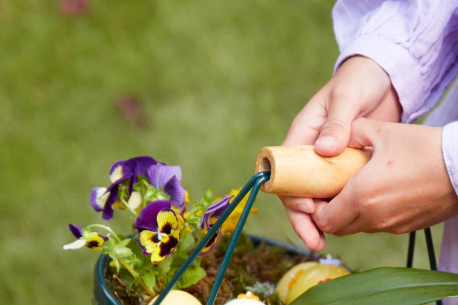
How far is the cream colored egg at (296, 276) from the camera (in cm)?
162.3
